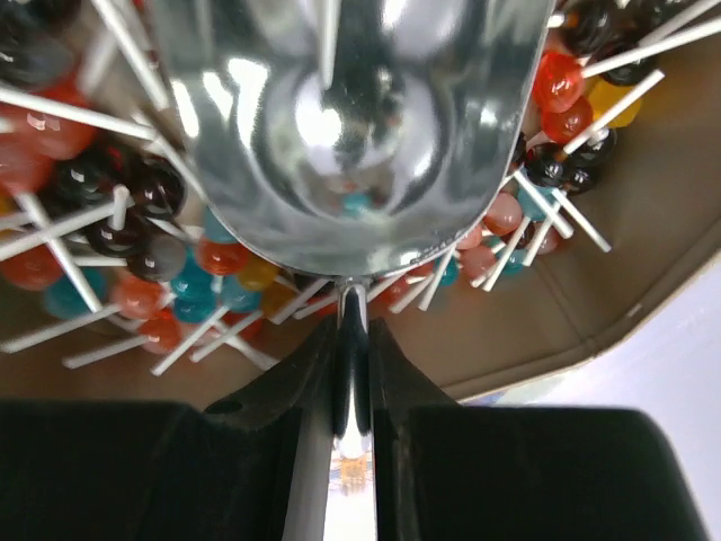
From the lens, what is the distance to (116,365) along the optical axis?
0.147 meters

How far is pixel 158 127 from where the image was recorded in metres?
0.095

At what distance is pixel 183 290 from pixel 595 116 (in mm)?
129

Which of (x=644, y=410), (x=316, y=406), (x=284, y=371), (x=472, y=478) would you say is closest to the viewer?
(x=472, y=478)

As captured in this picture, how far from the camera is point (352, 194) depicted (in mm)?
102

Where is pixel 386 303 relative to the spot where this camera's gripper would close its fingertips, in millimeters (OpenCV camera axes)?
(12, -5, 18)

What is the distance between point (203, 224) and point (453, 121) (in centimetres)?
7.0

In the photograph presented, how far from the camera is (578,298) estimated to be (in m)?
0.170

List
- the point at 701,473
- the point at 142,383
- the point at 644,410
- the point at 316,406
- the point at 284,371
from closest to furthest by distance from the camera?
the point at 316,406, the point at 284,371, the point at 142,383, the point at 701,473, the point at 644,410

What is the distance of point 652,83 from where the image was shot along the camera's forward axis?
0.117 m

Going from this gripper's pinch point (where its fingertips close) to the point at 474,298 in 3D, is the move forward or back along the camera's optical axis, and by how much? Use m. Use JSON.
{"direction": "forward", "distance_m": 0.025}

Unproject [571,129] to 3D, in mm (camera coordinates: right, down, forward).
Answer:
(56, -38, 121)

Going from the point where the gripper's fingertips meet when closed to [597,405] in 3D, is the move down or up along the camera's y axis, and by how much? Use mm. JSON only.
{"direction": "down", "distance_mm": 117}

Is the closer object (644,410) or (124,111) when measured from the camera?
(124,111)

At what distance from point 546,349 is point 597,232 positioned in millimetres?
47

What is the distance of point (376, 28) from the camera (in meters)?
0.081

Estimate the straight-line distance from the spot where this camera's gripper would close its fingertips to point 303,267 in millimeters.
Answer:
43

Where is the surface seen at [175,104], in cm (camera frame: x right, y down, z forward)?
(-3.8, -3.2, 8.6)

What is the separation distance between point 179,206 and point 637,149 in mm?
132

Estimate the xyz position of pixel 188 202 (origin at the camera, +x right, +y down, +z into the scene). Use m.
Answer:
(-0.046, -0.017, 0.112)

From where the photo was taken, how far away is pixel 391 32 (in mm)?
82

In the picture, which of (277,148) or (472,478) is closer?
(472,478)

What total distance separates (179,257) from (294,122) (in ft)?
0.188

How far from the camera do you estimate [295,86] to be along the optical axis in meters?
0.087

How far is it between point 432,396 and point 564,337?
0.110 metres

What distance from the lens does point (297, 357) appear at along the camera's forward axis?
0.331 feet

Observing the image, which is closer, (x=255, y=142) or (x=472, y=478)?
(x=472, y=478)
